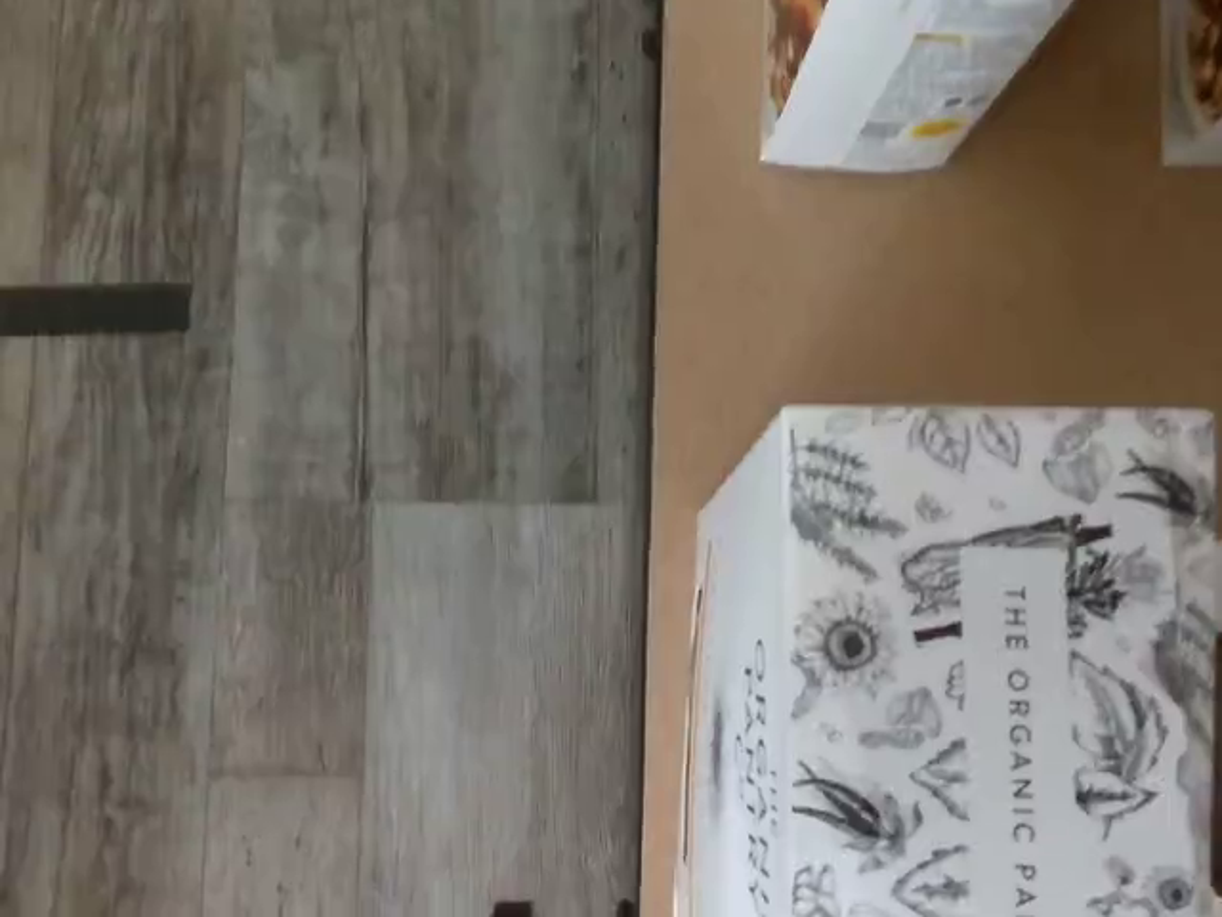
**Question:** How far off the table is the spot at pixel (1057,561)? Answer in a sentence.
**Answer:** It's 18.6 centimetres up.

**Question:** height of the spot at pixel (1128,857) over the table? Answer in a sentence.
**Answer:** It's 19.0 centimetres up.

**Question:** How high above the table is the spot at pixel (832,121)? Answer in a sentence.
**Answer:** It's 3.9 centimetres up.

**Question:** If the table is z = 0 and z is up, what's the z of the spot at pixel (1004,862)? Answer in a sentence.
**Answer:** Its height is 18.9 centimetres.

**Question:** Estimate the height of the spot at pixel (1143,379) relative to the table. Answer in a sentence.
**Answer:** It's 0.0 centimetres up.

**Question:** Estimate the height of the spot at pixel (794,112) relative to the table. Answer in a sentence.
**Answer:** Its height is 4.2 centimetres.

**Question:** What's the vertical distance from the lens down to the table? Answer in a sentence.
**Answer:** The camera is at 34.9 centimetres.

